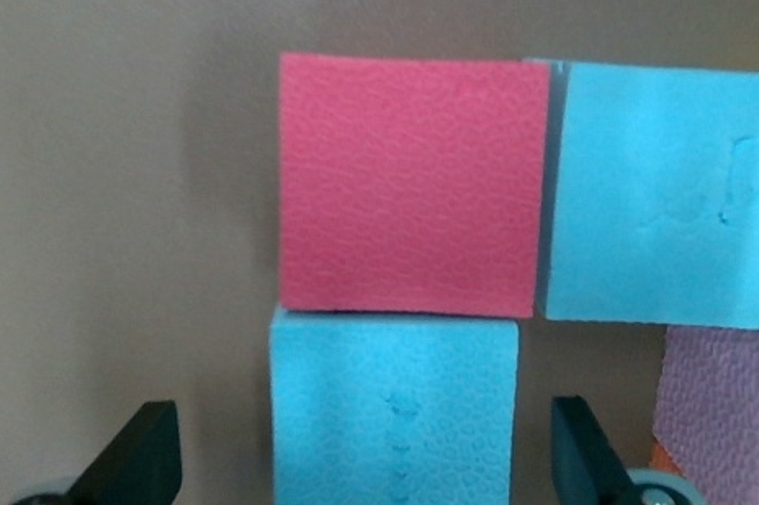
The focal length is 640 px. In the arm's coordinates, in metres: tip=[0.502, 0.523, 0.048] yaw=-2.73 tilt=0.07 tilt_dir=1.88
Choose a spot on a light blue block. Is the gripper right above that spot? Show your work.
Light blue block: pixel (393, 427)
Going straight down, the gripper lands at: (366, 406)
Gap right in the picture ≈ 0.007 m
Gap up in the picture ≈ 0.001 m
Picture right, in the arm's axes = (cos(yaw), sin(yaw)) = (cos(-2.73), sin(-2.73)) = (-0.916, -0.400)
Picture up, in the arm's axes = (-sin(yaw), cos(yaw)) = (0.400, -0.916)
Move = gap right × picture right + gap up × picture up = 0.007 × (-0.916, -0.400) + 0.001 × (0.400, -0.916) = (-0.006, -0.004) m
Target = tip + move = (0.502, 0.523) + (-0.006, -0.004) = (0.496, 0.519) m
Length of the move = √((-0.006)² + (-0.004)²) = 0.007 m
Lined up (within 0.02 m)? 0.007 < 0.02, so yes
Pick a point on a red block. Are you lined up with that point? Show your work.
Red block: pixel (414, 188)
Going straight down, the gripper lands at: (366, 406)
Gap right in the picture ≈ 0.013 m
Gap up in the picture ≈ 0.060 m
Picture right, in the arm's axes = (cos(yaw), sin(yaw)) = (cos(-2.73), sin(-2.73)) = (-0.916, -0.400)
Picture up, in the arm's axes = (-sin(yaw), cos(yaw)) = (0.400, -0.916)
Move = gap right × picture right + gap up × picture up = 0.013 × (-0.916, -0.400) + 0.060 × (0.400, -0.916) = (0.012, -0.060) m
Target = tip + move = (0.502, 0.523) + (0.012, -0.060) = (0.514, 0.463) m
Length of the move = √(0.012² + (-0.060)²) = 0.061 m
Lined up (within 0.02 m)? 0.061 ≥ 0.02, so no
